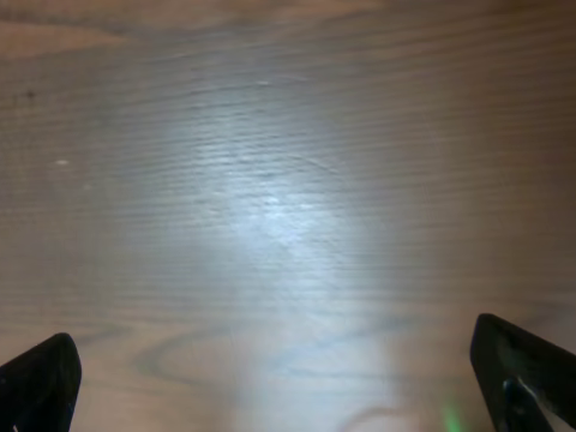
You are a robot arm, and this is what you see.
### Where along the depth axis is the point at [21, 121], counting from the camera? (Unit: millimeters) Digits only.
184

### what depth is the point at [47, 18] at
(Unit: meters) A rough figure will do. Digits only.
0.16

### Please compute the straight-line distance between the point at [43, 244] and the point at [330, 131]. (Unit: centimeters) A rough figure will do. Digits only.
18

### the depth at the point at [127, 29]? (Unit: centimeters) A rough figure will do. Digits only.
16

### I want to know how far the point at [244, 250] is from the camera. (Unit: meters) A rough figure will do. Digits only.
0.22

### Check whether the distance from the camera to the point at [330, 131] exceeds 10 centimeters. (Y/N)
Y

